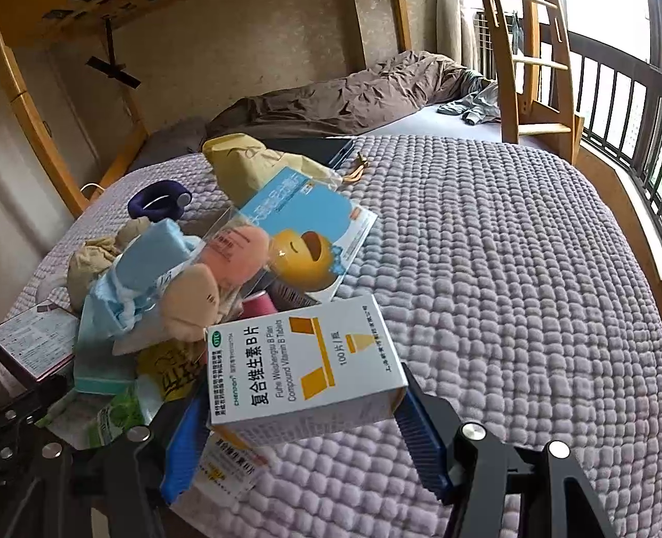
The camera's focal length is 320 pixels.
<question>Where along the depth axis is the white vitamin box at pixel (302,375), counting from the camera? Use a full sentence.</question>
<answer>In camera coordinates, the white vitamin box at pixel (302,375) has a depth of 9 cm.</answer>
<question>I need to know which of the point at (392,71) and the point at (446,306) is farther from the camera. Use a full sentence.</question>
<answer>Out of the point at (392,71) and the point at (446,306), the one further from the camera is the point at (392,71).</answer>
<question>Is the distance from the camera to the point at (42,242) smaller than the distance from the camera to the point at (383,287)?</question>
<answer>no</answer>
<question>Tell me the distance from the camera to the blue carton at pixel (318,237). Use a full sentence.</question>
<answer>Seen from the camera, the blue carton at pixel (318,237) lies at a depth of 21 cm.</answer>
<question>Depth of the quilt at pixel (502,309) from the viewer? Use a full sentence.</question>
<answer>Along the camera's viewing axis, the quilt at pixel (502,309) is 18 cm out.</answer>
